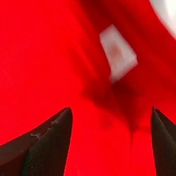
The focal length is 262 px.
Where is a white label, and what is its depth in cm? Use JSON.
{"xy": [118, 53], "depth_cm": 15.9}
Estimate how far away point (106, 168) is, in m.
0.19
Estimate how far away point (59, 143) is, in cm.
11.8
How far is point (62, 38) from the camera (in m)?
0.16
